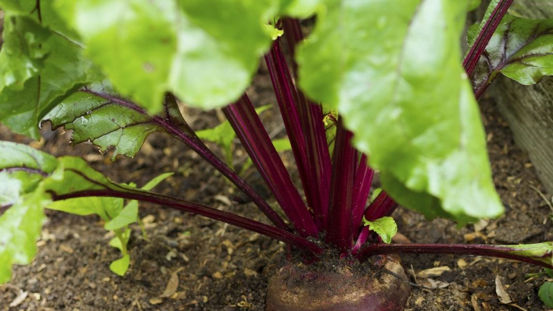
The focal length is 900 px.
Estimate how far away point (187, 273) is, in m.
0.563
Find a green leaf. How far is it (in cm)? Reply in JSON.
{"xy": [535, 48], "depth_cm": 49.7}
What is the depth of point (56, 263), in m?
0.582
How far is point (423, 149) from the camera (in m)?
0.359
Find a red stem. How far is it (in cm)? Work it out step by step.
Pixel: (198, 212)
Opposite edges: (53, 196), (320, 249)
Span in pixels = √((320 - 53)² + (249 - 196)²) = 272 px
Actual span ≈ 14.1 cm
Distance = focal length × actual span / span in pixels = 900 × 14.1 / 272 = 46.7 cm
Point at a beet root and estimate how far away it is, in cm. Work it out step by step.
Pixel: (336, 302)
Opposite edges: (266, 308), (408, 296)
Span in pixels = √((408 - 266)² + (308 - 296)²) = 143 px
Actual span ≈ 7.8 cm
Distance = focal length × actual span / span in pixels = 900 × 7.8 / 143 = 49.1 cm
